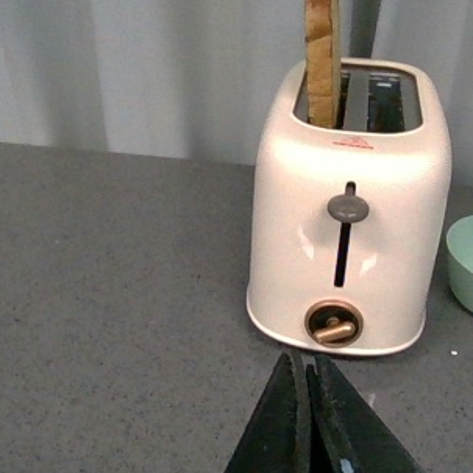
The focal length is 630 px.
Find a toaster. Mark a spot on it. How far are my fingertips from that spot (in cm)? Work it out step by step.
Where the fingertips would meet: pixel (299, 375), depth ≈ 10.2 cm
Toaster: pixel (350, 195), depth ≈ 36.3 cm
Ahead = object depth - fingertip depth = 36.3 - 10.2 = 26.1 cm
Right of the fingertips ≈ 5.3 cm
Down from the fingertips ≈ -5.0 cm
Straight-line distance = √(ahead² + right² + down²) = √(26.1² + 5.3² + (-5.0)²) = 27.1 cm
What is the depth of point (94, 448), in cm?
38.1
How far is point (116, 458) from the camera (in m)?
0.376
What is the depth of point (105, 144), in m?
0.773
